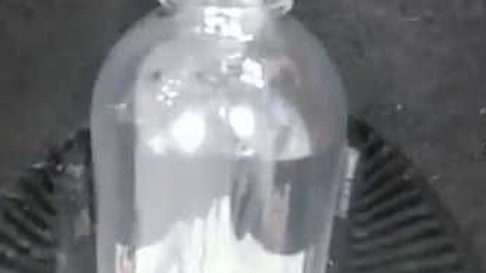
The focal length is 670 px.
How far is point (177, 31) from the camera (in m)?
0.112
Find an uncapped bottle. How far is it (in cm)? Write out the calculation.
Location: (220, 142)
Endpoints: (92, 165), (354, 161)
Size in pixels = √((354 - 92)² + (165 - 161)²) = 262 px
Real size ≈ 4.6 cm
Depth = focal length × real size / size in pixels = 670 × 4.6 / 262 = 11.8 cm
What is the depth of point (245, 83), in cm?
10.9
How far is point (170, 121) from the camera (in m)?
0.109
